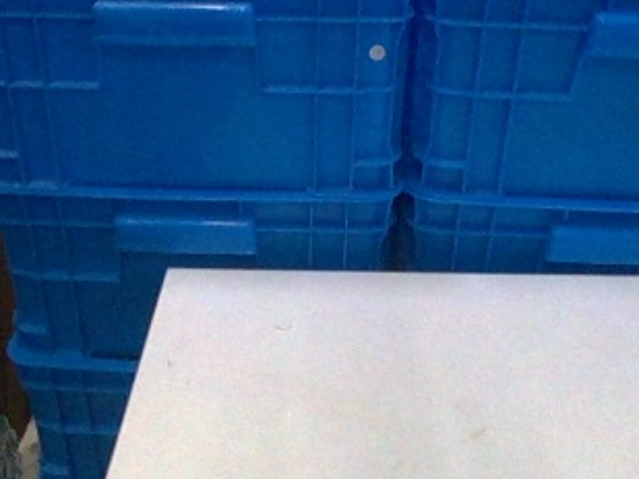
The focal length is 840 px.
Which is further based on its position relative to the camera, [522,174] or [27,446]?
[27,446]

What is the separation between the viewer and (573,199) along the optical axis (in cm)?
62.1

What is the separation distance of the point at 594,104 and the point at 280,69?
218 mm

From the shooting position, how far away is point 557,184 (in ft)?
2.030

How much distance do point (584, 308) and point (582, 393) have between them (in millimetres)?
91

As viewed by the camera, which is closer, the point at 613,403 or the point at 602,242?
the point at 613,403

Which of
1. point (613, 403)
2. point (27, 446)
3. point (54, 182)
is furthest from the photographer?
point (27, 446)

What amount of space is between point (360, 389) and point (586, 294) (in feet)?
0.649

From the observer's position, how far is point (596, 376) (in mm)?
528

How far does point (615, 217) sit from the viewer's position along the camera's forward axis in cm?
62.8

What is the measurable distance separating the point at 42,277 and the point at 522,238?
0.374 meters

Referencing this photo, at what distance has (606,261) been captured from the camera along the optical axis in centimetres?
62.9

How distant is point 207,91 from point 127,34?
0.218 feet

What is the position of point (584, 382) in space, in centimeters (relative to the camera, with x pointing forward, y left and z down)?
(52.3, -16.5, 9.0)

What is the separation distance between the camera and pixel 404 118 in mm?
624

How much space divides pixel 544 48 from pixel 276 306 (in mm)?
253

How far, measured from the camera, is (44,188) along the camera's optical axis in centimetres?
61.0

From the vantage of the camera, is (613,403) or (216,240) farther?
(216,240)

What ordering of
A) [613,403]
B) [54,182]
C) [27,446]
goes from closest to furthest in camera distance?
[613,403]
[54,182]
[27,446]

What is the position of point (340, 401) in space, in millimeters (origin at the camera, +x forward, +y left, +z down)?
(502, -12, 98)

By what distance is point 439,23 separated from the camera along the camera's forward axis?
56.3 centimetres

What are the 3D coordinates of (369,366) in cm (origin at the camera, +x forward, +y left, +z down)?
(53.2, -3.1, 8.1)

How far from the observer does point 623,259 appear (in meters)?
0.628
